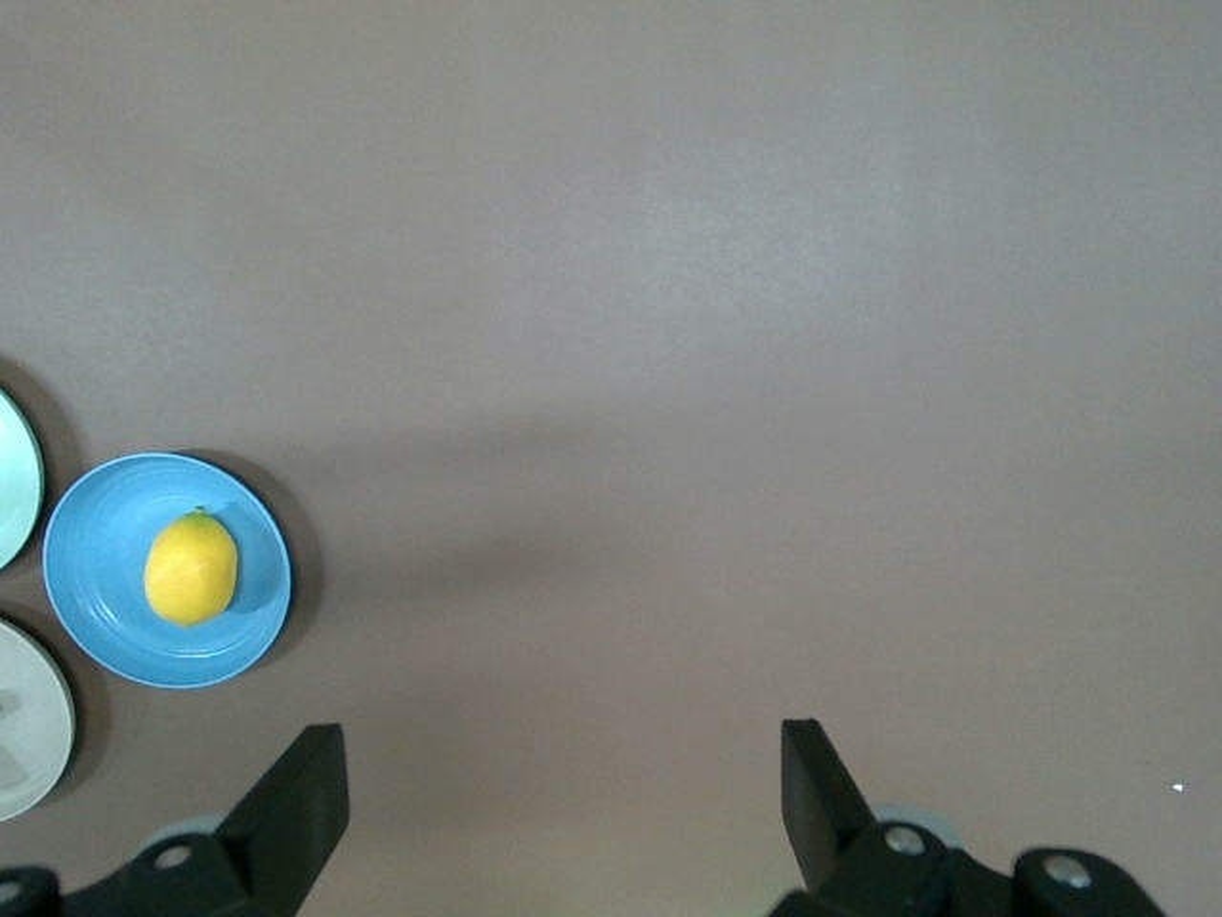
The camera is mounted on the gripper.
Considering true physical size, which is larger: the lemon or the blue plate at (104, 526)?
The blue plate

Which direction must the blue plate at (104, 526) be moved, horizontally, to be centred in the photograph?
Right

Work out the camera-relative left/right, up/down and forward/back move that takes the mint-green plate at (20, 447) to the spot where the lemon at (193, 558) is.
Right by 6.1 inches; down by 3.4 inches; back by 1.0 inches

